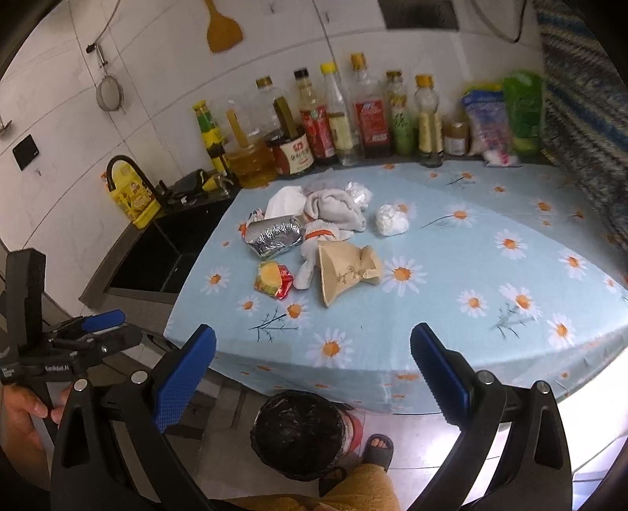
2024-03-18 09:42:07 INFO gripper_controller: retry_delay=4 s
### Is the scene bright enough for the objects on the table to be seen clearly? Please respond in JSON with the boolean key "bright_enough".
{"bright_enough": true}

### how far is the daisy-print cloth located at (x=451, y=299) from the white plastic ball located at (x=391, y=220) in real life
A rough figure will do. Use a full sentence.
The 3D distance between the white plastic ball located at (x=391, y=220) and the daisy-print cloth located at (x=451, y=299) comes to 136mm.

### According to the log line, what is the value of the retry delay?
The retry delay is 4 s.

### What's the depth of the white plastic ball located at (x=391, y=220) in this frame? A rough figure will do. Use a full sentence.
The range from the camera to the white plastic ball located at (x=391, y=220) is 322mm.

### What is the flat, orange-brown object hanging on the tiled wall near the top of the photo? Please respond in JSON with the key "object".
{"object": "spatula"}

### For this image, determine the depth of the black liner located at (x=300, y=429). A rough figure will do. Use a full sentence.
The black liner located at (x=300, y=429) sits 598mm from the camera.

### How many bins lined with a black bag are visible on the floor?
There is one bin lined with a black bag on the floor.

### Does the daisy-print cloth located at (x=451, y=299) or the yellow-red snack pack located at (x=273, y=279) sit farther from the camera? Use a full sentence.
Comparing how far the daisy-print cloth located at (x=451, y=299) and the yellow-red snack pack located at (x=273, y=279) are from the camera, the farther is the yellow-red snack pack.

